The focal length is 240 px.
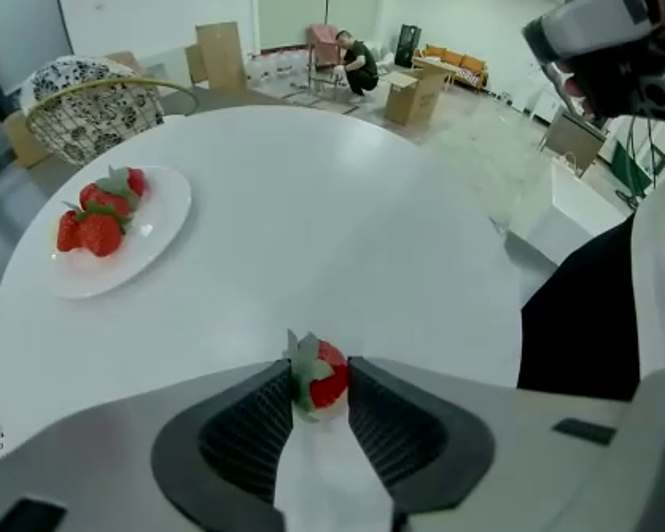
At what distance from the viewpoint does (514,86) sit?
3.431m

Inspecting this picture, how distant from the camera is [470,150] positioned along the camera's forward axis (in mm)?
2373

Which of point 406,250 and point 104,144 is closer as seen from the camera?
point 406,250

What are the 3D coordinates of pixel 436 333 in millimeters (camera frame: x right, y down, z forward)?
(67, 44, 147)

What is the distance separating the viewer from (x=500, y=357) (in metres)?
0.141

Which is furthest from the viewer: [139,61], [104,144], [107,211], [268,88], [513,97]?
[513,97]

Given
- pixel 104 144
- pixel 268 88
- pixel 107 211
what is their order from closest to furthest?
pixel 107 211, pixel 104 144, pixel 268 88

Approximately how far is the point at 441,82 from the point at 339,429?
11.408 ft

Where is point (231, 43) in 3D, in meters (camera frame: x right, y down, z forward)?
(-1.256, -2.833, 2.173)

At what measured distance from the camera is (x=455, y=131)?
261.8 cm

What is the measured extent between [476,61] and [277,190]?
597.3 centimetres

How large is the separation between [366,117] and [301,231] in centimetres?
294.2

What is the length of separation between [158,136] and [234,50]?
344.3 centimetres

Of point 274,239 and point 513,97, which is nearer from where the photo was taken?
point 274,239

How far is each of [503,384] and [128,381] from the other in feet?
0.740

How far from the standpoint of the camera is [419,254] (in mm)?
183

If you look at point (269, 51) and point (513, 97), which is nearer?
point (269, 51)

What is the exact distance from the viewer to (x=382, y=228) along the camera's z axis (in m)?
0.193

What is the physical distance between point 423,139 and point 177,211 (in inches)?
110.05

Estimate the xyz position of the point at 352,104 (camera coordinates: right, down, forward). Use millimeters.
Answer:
(288, -2091, 2725)

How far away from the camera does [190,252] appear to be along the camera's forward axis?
0.158 metres

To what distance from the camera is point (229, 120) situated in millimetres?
286

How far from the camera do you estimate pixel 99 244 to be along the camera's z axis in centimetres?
12.8
